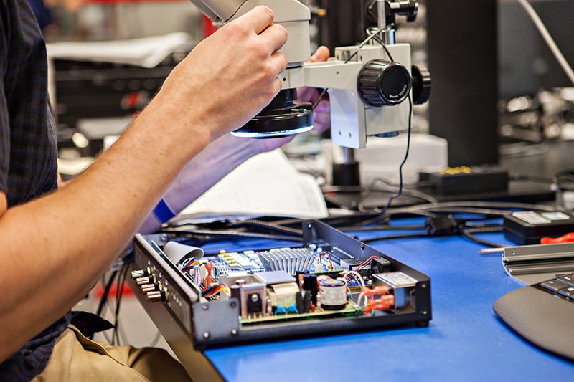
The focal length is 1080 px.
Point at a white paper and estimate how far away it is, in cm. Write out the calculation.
Location: (260, 193)
Endpoints: (174, 218), (318, 185)
Apparent span = sqrt((318 - 174)^2 + (218 - 185)^2) = 148 px
True span: about 24.0 cm
Distance from the camera = focal length * true span / apparent span = 1080 * 24.0 / 148 = 175.1 cm
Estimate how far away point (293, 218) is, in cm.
166.7
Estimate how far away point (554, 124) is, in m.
2.47
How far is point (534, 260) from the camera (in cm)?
137.4
